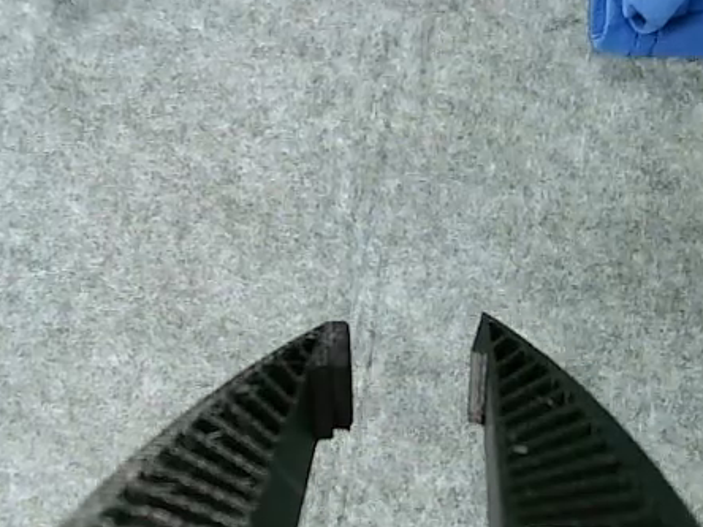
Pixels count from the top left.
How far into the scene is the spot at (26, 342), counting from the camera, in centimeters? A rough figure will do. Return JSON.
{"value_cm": 27}
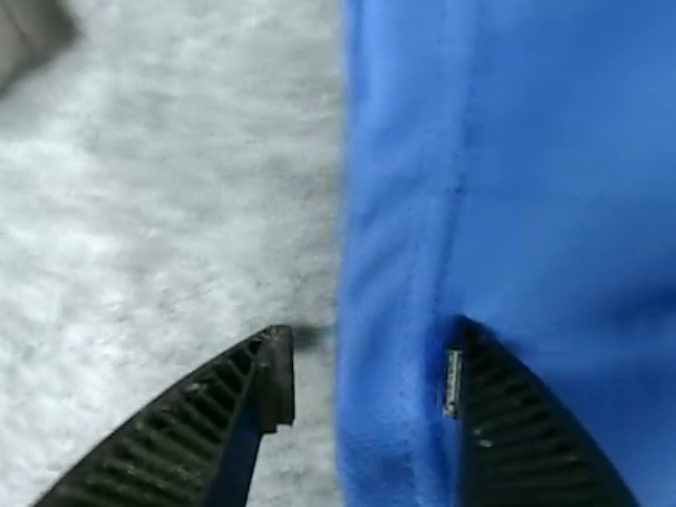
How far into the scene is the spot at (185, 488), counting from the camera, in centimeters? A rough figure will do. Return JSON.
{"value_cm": 9}
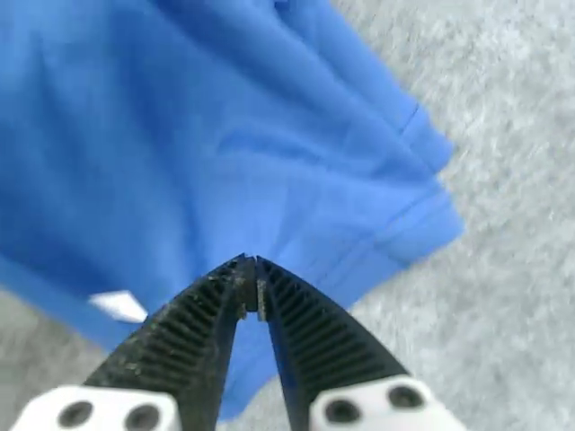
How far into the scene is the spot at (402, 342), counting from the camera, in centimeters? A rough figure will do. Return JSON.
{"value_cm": 20}
